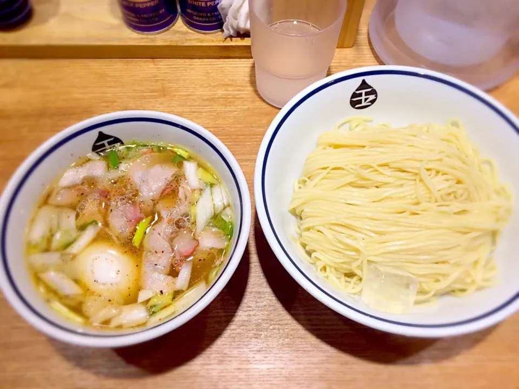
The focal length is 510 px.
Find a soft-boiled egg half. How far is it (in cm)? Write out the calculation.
Pixel: (108, 272)
Edges: (79, 254), (138, 293)
Span in pixels = √((138 − 79)² + (293 − 254)²) = 71 px
True span ≈ 4.8 cm
Depth = focal length × true span ÷ span in pixels = 510 × 4.8 ÷ 71 = 34.5 cm
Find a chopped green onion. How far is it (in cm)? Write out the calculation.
Pixel: (66, 312)
Edges: (49, 302), (84, 322)
Span in pixels = √((84 − 49)² + (322 − 302)²) = 40 px
True span ≈ 2.5 cm
Depth = focal length × true span ÷ span in pixels = 510 × 2.5 ÷ 40 = 31.9 cm
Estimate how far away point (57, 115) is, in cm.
46.5
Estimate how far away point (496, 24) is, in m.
0.457
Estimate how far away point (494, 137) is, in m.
0.389
